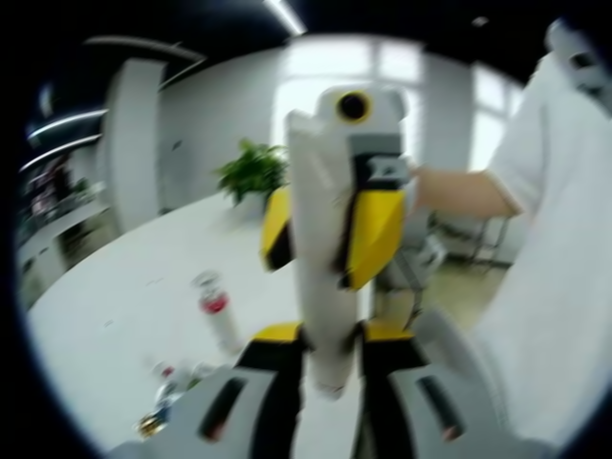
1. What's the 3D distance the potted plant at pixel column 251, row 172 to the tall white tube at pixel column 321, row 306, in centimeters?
92.8 cm
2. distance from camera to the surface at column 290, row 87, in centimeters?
186.8 cm
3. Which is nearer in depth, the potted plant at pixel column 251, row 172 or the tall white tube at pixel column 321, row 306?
the tall white tube
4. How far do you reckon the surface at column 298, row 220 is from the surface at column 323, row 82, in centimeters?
242.7 cm
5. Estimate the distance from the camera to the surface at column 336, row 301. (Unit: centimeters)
8.5 cm
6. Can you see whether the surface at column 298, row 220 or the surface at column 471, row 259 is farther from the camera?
the surface at column 471, row 259
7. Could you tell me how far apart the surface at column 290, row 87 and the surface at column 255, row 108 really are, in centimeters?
50.1 cm
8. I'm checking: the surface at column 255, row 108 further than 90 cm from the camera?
yes
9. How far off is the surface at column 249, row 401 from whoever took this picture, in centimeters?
4.5 cm
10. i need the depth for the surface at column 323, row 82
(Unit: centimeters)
180.1 cm
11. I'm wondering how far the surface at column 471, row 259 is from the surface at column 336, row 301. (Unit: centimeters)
280.2 cm
